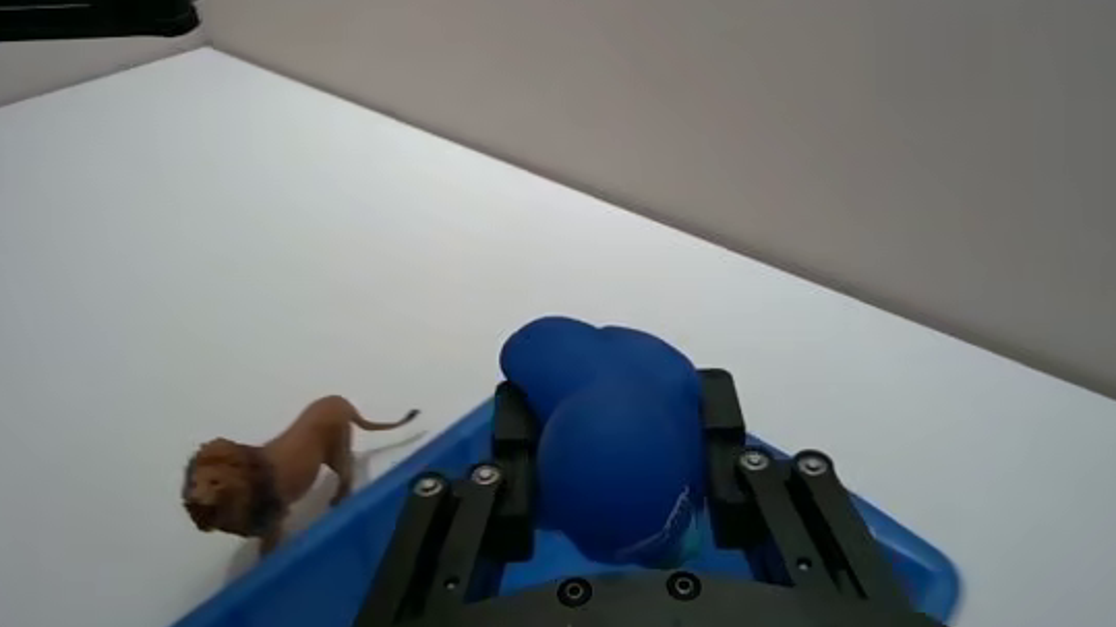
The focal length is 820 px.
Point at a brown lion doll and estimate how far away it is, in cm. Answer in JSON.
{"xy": [243, 487], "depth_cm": 31.1}
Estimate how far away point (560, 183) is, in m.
0.653
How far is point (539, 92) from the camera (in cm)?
62.8
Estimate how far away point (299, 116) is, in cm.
73.0
